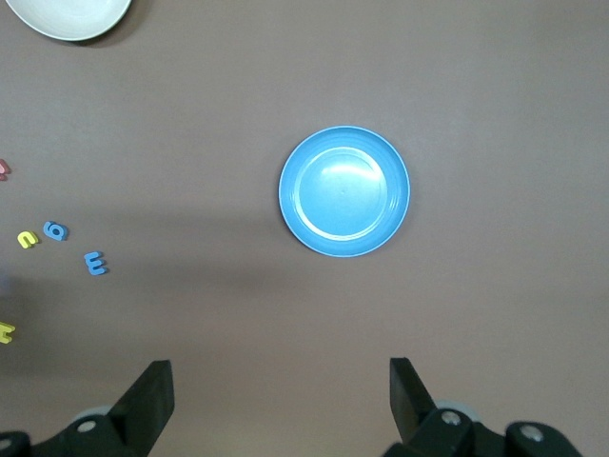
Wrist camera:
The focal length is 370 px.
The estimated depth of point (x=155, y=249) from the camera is 59 centimetres.
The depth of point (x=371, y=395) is 63 centimetres.
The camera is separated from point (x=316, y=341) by 61 centimetres.
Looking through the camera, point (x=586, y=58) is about 55 centimetres away.
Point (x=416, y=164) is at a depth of 57 centimetres.
